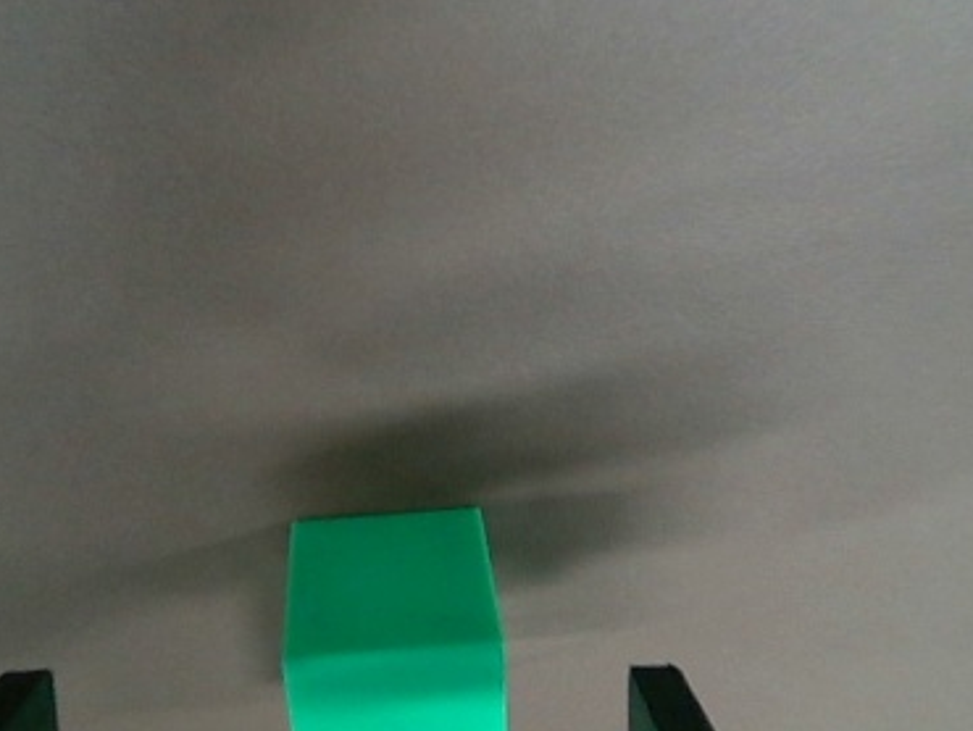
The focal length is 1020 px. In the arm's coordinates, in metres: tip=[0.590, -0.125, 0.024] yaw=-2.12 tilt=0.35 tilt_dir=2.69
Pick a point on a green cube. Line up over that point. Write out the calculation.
Green cube: pixel (398, 663)
Where the gripper would land: (344, 687)
Offset right in the image: about 0.008 m
Offset up in the image: about 0.007 m
Image right, in the arm's axes = (cos(yaw), sin(yaw)) = (cos(-2.12), sin(-2.12)) = (-0.522, -0.853)
Image up, in the arm's axes = (-sin(yaw), cos(yaw)) = (0.853, -0.522)
Move = offset right * image right + offset up * image up = 0.008 * (-0.522, -0.853) + 0.007 * (0.853, -0.522) = (0.002, -0.010) m
New position = tip + move = (0.590, -0.125) + (0.002, -0.010) = (0.592, -0.135) m
Distance to move = sqrt(0.002^2 + (-0.010)^2) = 0.010 m
Lined up before moving (within 0.02 m)? 0.010 < 0.02, so yes
